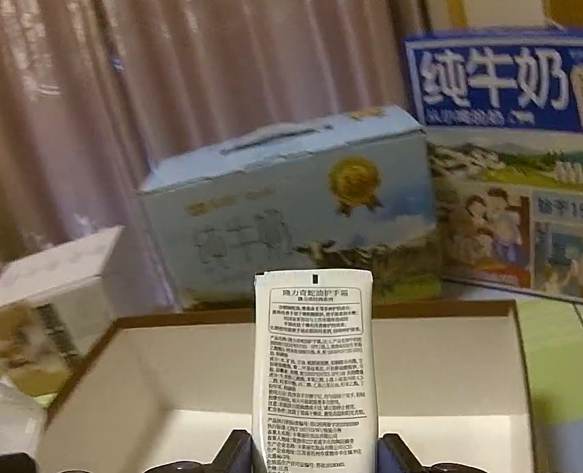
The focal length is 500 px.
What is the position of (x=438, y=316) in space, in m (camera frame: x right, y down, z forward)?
(0.104, 0.055, 0.346)

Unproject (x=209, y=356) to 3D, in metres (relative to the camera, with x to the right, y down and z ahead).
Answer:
(-0.071, 0.102, 0.427)

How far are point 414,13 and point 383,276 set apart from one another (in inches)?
37.58

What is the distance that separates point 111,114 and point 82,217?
1.231ft

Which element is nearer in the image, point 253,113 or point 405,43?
point 405,43

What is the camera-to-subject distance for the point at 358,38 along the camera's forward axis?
4.098 feet

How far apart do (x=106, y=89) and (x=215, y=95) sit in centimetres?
31.6

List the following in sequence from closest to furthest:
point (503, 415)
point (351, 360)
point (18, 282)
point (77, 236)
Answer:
1. point (351, 360)
2. point (503, 415)
3. point (18, 282)
4. point (77, 236)

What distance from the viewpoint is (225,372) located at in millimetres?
430

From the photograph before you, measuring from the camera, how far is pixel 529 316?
18.84 inches

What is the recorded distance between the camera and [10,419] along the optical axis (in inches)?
8.04

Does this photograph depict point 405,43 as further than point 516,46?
Yes

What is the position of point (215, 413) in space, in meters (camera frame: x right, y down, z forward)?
(-0.074, 0.167, 0.460)

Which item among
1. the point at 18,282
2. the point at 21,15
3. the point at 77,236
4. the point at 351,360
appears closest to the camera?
the point at 351,360

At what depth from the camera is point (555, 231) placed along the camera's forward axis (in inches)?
17.98

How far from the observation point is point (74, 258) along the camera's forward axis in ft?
1.82

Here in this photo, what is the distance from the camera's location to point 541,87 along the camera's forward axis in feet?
1.32

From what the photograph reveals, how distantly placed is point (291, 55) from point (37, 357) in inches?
41.41

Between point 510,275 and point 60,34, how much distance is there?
1.38 metres

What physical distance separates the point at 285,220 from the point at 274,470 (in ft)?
1.20

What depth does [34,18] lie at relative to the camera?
1288mm

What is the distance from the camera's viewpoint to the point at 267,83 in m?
1.39

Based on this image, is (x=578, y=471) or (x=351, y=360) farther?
(x=578, y=471)
